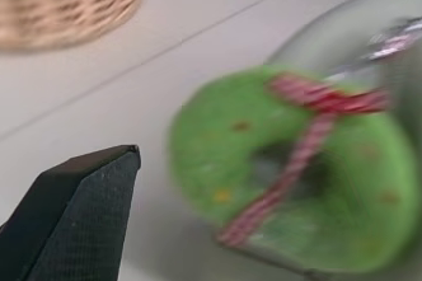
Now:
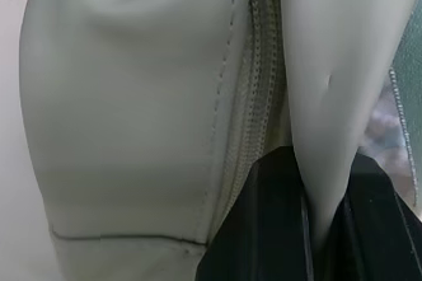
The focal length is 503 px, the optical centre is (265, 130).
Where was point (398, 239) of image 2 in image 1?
on the gripper
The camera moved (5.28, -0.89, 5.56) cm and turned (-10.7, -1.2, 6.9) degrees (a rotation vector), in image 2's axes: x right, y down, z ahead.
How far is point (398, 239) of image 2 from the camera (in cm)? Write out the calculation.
Match in image 1: it moves with the camera, so can't triangulate
Depth ≈ 6.5 cm
